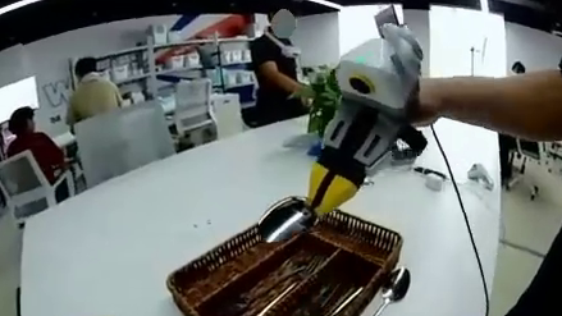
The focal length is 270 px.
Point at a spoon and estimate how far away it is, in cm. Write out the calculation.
Pixel: (291, 216)
Edges: (259, 231), (310, 207)
Span in pixels = √((310 - 259)² + (231 - 207)²) = 56 px
Real span ≈ 5.7 cm
Distance from the camera = focal length × real span / span in pixels = 270 × 5.7 / 56 = 27.5 cm
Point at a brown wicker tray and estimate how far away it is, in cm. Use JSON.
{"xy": [274, 305], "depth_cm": 37.0}
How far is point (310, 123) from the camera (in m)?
0.889
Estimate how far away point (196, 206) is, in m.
0.696
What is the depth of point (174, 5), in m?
3.959
